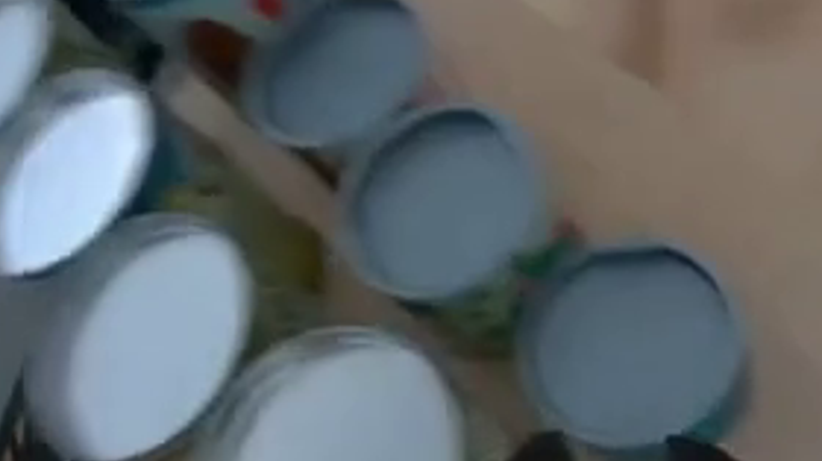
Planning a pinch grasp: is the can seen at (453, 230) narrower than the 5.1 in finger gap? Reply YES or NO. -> YES
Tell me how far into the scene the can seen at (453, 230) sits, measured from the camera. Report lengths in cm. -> about 27.3 cm
